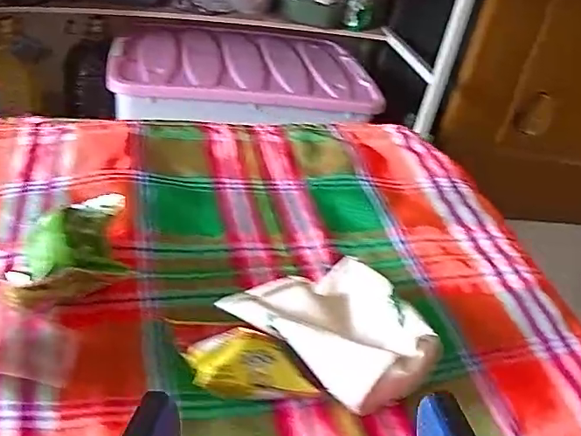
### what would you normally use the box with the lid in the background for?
it's normally used for storing things and keeping them covered.

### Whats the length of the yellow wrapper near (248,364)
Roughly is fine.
About 5 centimetres

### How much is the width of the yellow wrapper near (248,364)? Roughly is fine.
About 3 centimetres

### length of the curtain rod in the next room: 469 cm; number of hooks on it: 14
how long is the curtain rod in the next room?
the curtain rod is 469 cm long.

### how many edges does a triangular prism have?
nine edges

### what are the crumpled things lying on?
a colorful plaid cloth

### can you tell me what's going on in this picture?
a few crumpled items, including a yellow one, a green one and a whitish one, are lying on a bright plaid cloth, with a plastic box and some shelving behind.

